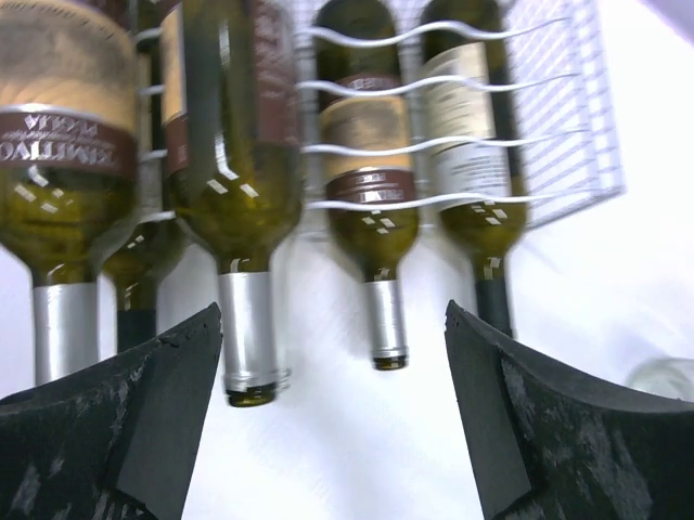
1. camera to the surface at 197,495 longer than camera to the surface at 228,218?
yes
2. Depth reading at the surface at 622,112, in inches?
~17.0 inches
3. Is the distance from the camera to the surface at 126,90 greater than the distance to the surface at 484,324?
yes
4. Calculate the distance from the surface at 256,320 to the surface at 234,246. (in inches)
~1.6 inches
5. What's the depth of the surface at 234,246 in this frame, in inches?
~8.6 inches
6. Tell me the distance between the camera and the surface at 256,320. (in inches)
~8.7 inches
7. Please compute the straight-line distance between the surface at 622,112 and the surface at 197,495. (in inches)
~21.2 inches
